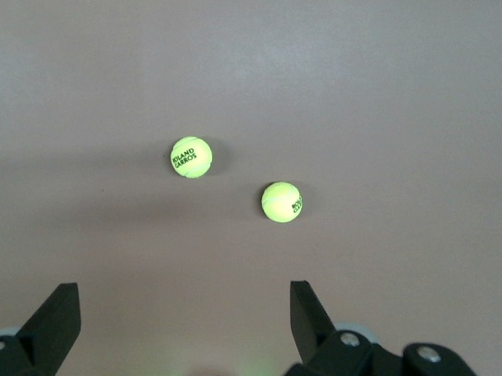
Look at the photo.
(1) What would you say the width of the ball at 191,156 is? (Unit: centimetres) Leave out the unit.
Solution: 6.8
